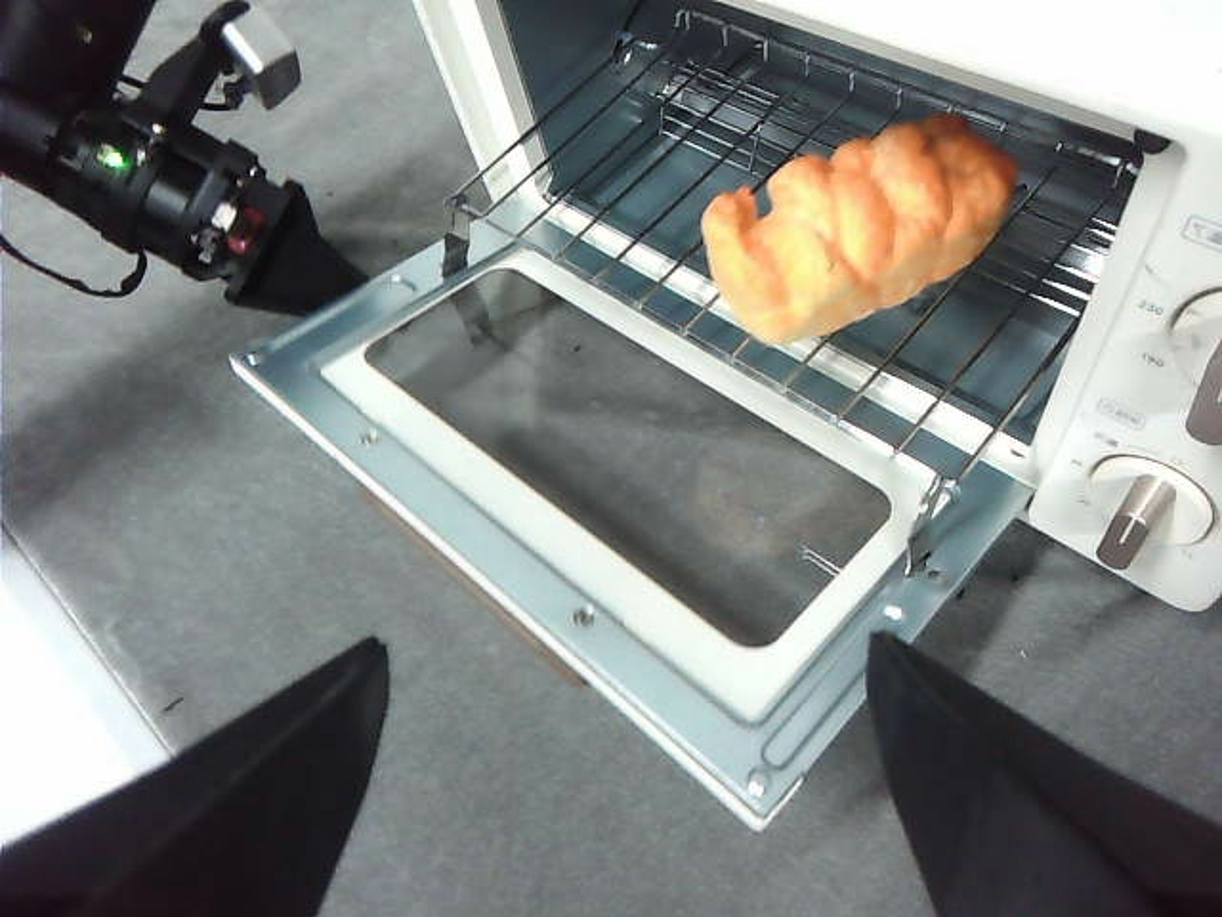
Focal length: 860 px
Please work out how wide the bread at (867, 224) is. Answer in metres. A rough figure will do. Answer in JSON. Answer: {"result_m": 0.05}
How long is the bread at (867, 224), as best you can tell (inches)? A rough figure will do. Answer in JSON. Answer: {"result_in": 4}
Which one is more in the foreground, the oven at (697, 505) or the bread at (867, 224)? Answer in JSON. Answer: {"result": "bread"}
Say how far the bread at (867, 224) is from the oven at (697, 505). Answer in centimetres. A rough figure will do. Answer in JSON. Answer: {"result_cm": 15}
